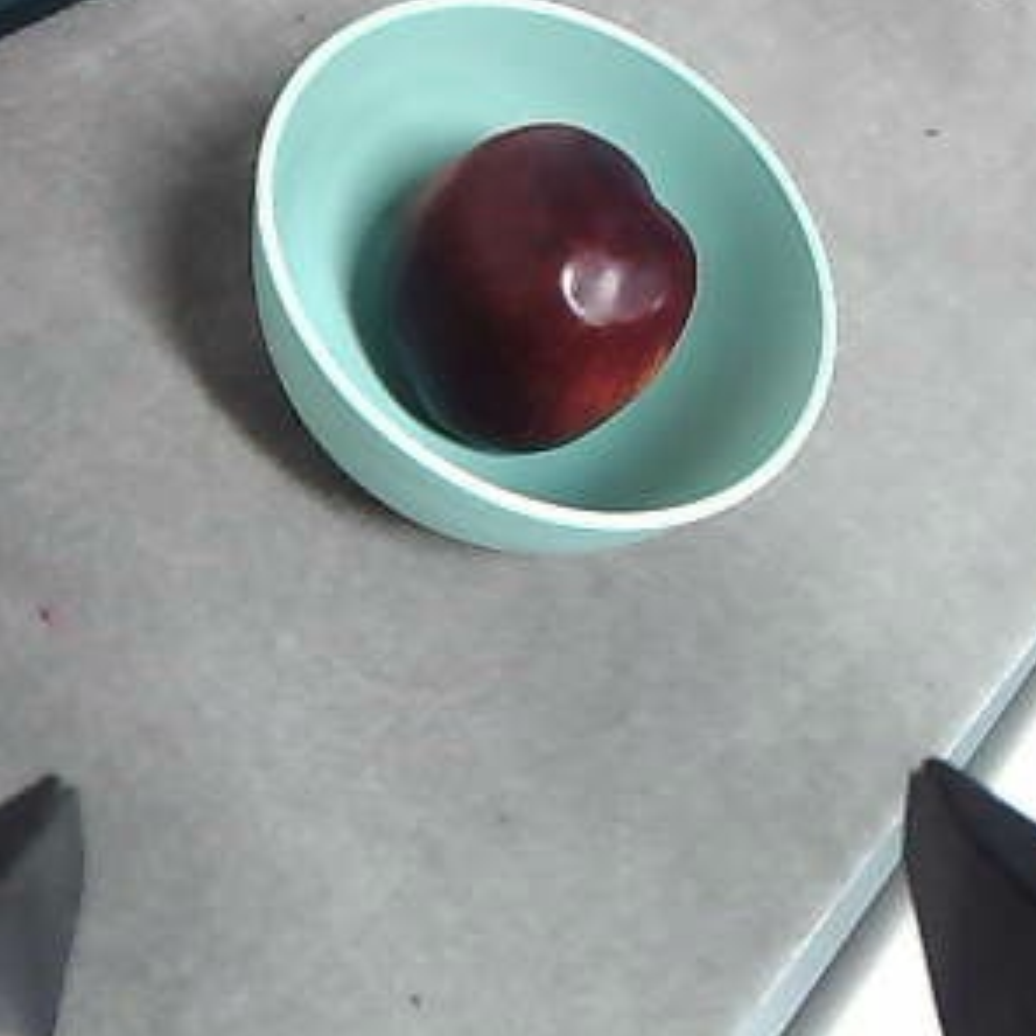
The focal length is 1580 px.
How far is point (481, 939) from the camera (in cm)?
29.7
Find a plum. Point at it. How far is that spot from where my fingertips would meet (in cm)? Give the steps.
Where the fingertips would meet: pixel (512, 814), depth ≈ 12.3 cm
Plum: pixel (547, 288), depth ≈ 30.7 cm
Forward = object depth - fingertip depth = 30.7 - 12.3 = 18.4 cm
Right of the fingertips ≈ 0.8 cm
Down from the fingertips ≈ -5.8 cm
Total distance = sqrt(forward^2 + right^2 + down^2) = sqrt(18.4^2 + 0.8^2 + (-5.8)^2) = 19.3 cm
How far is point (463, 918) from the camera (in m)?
0.297
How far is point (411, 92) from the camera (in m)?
0.347
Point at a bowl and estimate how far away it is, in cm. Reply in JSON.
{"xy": [372, 173], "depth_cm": 35.1}
